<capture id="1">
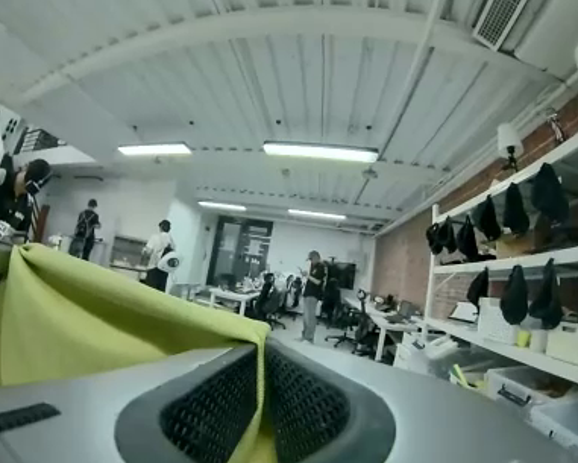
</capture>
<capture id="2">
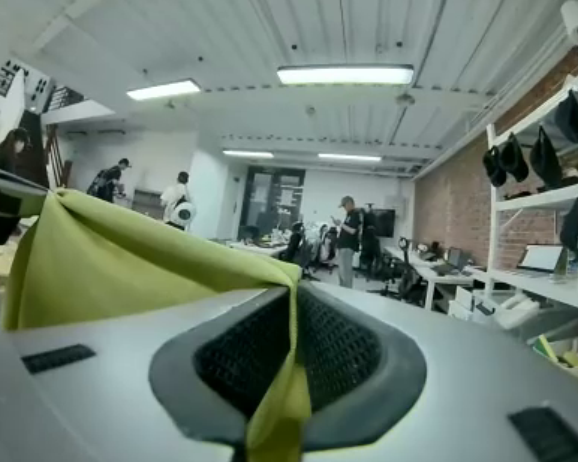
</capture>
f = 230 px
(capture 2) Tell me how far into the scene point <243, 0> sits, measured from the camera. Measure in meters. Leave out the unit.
1.19
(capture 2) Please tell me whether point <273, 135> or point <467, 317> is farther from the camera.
point <273, 135>
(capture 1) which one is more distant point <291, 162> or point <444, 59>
point <291, 162>
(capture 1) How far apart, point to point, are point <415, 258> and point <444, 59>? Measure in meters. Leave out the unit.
2.97
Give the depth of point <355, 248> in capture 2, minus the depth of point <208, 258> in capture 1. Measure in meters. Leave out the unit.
-2.20
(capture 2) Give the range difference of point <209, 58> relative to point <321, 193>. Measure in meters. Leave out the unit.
-2.80
